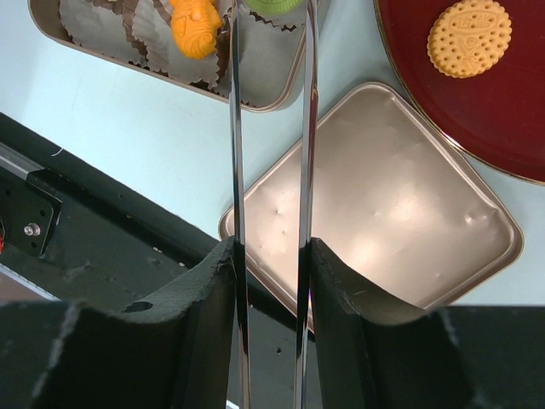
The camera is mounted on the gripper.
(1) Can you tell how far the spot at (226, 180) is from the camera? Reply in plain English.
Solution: I'd say 28.9 centimeters.
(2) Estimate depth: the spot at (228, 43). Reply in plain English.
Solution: Somewhere near 22.9 centimeters.
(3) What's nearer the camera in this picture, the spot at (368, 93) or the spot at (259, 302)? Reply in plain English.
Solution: The spot at (368, 93) is nearer the lens.
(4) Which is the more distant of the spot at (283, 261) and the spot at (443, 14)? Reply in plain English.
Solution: The spot at (283, 261) lies farther out.
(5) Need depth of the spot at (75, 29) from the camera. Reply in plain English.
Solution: Close to 24.4 centimeters.
